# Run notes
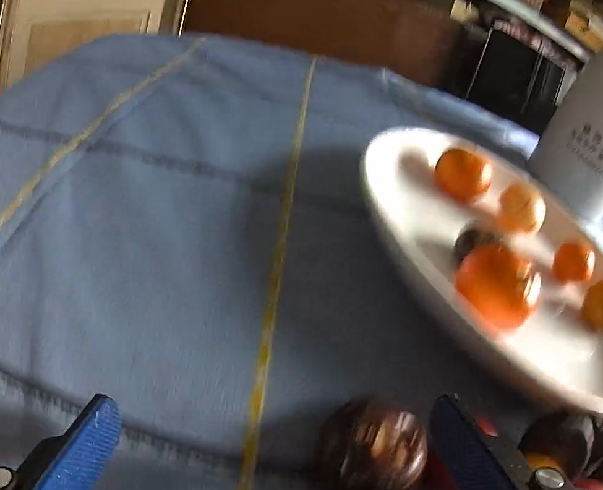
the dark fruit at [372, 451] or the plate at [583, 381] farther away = the plate
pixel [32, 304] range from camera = 5.3 inches
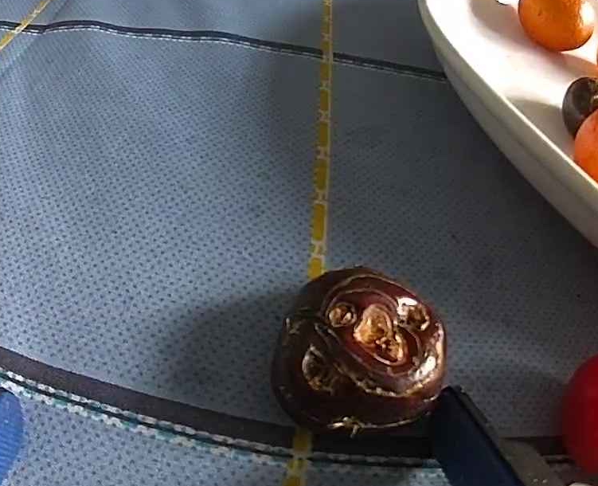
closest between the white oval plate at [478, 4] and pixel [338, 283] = pixel [338, 283]
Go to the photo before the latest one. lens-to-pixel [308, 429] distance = 5.2 inches
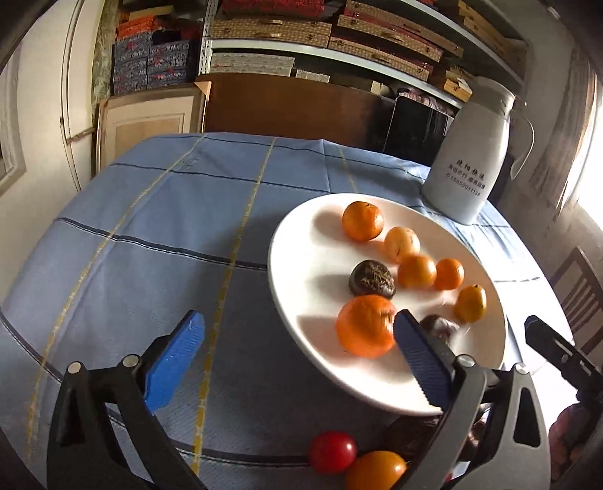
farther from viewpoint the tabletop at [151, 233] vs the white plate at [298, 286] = the tabletop
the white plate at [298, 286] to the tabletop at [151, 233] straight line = 6.7 inches
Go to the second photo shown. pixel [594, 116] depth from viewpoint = 5.7 inches
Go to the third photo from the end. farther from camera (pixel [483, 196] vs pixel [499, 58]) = pixel [499, 58]
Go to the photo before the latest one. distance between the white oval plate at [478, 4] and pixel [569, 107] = 3.5 inches
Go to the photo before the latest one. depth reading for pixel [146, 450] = 4.0 inches
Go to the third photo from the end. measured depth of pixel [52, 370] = 4.6 inches
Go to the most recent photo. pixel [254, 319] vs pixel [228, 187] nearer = pixel [254, 319]
